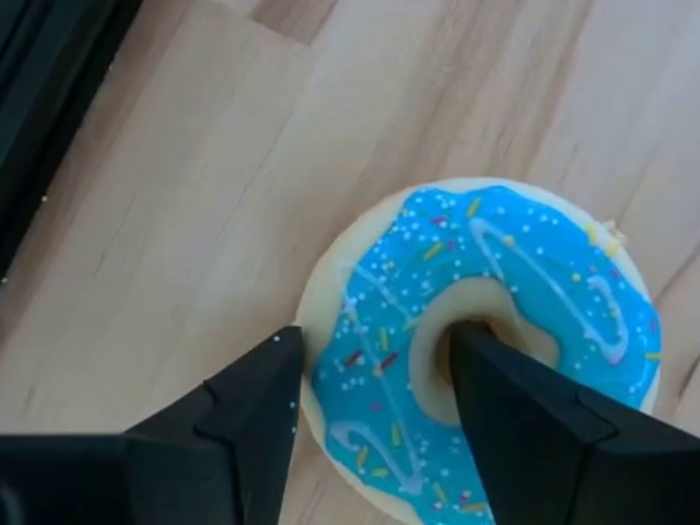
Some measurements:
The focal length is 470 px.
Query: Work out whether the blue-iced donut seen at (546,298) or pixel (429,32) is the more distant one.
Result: pixel (429,32)
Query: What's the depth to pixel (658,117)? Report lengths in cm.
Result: The camera is 13 centimeters from pixel (658,117).
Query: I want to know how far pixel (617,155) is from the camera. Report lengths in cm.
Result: That's 13 centimeters.
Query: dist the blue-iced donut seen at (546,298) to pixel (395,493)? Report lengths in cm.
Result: Roughly 5 centimeters in a straight line.
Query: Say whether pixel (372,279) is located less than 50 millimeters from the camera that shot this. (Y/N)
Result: N
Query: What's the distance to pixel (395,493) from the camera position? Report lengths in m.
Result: 0.10 meters from the camera.
